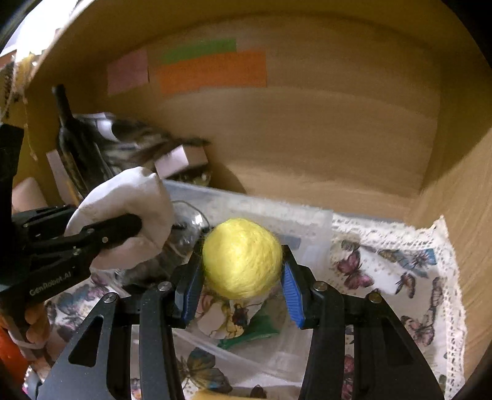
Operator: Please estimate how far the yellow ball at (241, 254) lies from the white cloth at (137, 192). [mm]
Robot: 97 mm
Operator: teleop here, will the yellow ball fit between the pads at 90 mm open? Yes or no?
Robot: yes
